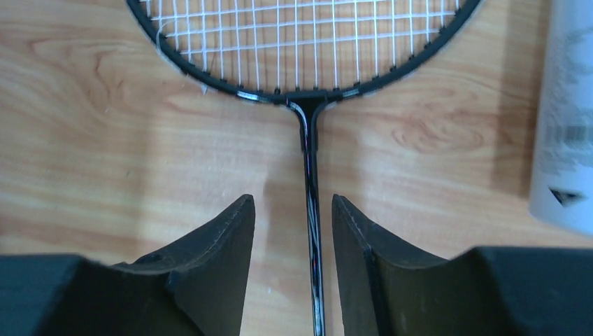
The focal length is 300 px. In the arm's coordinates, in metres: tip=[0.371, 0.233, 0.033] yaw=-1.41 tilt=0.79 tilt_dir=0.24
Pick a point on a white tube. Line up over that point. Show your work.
White tube: pixel (561, 197)
Spot straight below the gripper: (285, 195)
Gap right in the image ~ 0.116 m
Gap up in the image ~ 0.008 m
Image right, in the arm's axes = (cos(yaw), sin(yaw)) = (cos(-1.41), sin(-1.41)) = (0.160, -0.987)
Image up, in the arm's axes = (-sin(yaw), cos(yaw)) = (0.987, 0.160)
Move = gap right * image right + gap up * image up = 0.116 * (0.160, -0.987) + 0.008 * (0.987, 0.160) = (0.026, -0.113) m
Goal = tip + move = (0.371, 0.233) + (0.026, -0.113) = (0.397, 0.120) m
Distance to move = sqrt(0.026**2 + (-0.113)**2) = 0.116 m
Lined up before the move (within 0.02 m)? 0.116 >= 0.02, so no
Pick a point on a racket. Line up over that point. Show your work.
Racket: pixel (301, 55)
Spot straight below the gripper: (285, 195)
Gap right in the image ~ 0.009 m
Gap up in the image ~ 0.075 m
Image right, in the arm's axes = (cos(yaw), sin(yaw)) = (cos(-1.41), sin(-1.41)) = (0.160, -0.987)
Image up, in the arm's axes = (-sin(yaw), cos(yaw)) = (0.987, 0.160)
Move = gap right * image right + gap up * image up = 0.009 * (0.160, -0.987) + 0.075 * (0.987, 0.160) = (0.075, 0.003) m
Goal = tip + move = (0.371, 0.233) + (0.075, 0.003) = (0.446, 0.236) m
Distance to move = sqrt(0.075**2 + 0.003**2) = 0.075 m
Lined up before the move (within 0.02 m)? 0.075 >= 0.02, so no
